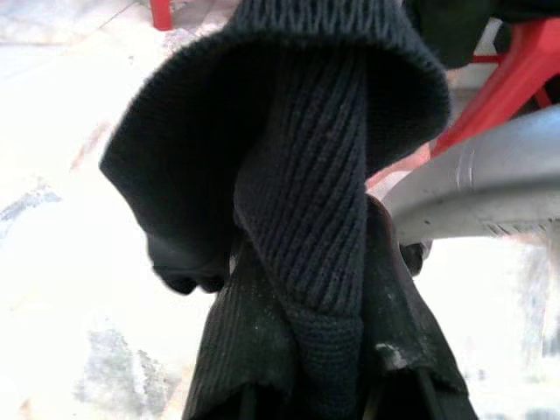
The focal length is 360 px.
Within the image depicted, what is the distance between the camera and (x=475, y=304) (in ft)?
2.786

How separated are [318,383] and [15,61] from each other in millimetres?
1303

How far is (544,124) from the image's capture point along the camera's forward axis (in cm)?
26.9

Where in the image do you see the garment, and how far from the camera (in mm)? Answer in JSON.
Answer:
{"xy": [297, 219], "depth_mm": 57}

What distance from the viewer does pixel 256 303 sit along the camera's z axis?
6.0 centimetres

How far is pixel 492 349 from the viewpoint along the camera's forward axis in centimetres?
81.2

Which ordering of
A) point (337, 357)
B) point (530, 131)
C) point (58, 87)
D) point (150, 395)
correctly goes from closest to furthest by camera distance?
point (337, 357), point (530, 131), point (150, 395), point (58, 87)

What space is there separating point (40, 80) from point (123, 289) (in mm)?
657

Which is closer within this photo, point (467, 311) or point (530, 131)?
point (530, 131)

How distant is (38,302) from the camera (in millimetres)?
772

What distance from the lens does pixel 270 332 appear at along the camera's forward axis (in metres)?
0.056

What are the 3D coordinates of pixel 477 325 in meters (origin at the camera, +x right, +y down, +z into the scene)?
(0.458, 0.271, 0.831)

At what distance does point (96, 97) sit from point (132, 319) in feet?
2.016

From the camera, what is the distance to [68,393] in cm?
70.7

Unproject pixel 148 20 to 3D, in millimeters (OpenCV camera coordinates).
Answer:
(-410, -582, 1098)

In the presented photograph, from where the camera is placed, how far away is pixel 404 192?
0.381 meters

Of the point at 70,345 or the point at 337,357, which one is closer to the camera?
the point at 337,357

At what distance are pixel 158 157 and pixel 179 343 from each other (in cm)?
76.5
